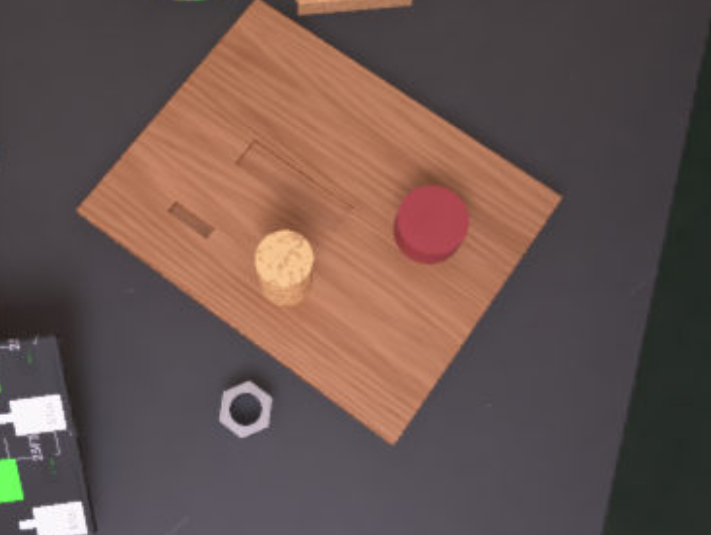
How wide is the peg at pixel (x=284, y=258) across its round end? Around 29 mm.
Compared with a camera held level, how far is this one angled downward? Around 75 deg.
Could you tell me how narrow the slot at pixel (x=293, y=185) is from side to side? Around 18 mm.
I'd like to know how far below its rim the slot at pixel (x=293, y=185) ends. Around 4 mm.
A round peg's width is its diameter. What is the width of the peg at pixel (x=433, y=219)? Around 39 mm.
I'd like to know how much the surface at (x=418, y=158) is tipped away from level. Around 0 deg.
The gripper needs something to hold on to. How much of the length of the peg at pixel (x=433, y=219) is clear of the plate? Around 20 mm.
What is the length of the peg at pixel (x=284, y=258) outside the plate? Around 45 mm.
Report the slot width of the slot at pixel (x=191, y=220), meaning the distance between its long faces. Around 8 mm.
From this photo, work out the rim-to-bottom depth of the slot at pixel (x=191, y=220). Around 5 mm.
